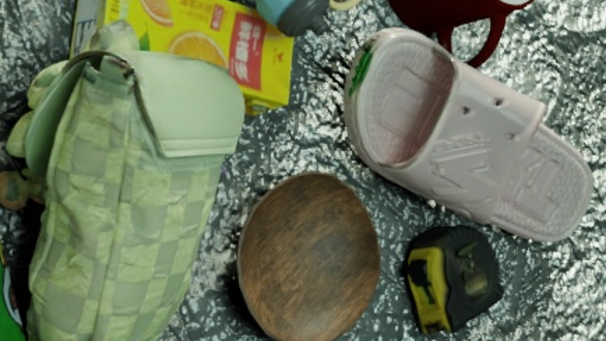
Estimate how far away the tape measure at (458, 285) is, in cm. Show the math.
Opposite edges: (451, 225), (451, 331)
Real size ≈ 7.1 cm
Size in pixels = 331 - 225 = 106 px
Focal length ≈ 1280 px
Distance = focal length × real size / size in pixels = 1280 × 7.1 / 106 = 85.7 cm
